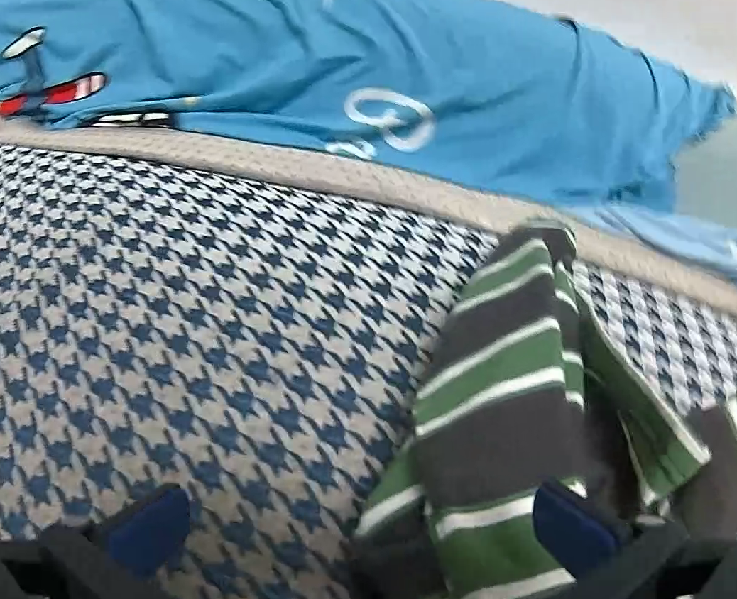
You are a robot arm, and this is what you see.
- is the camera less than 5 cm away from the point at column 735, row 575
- nope
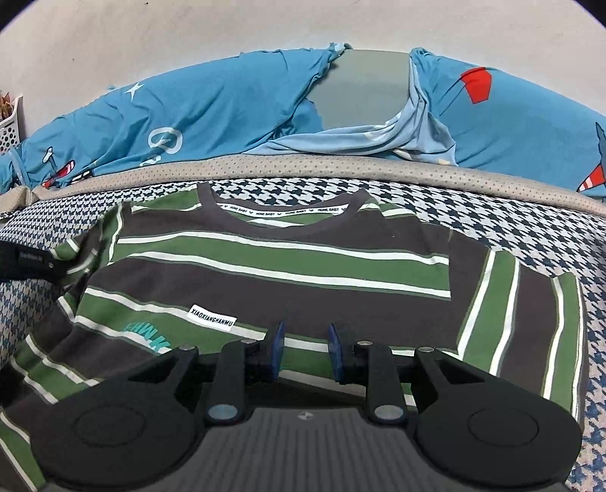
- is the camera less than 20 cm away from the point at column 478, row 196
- nope
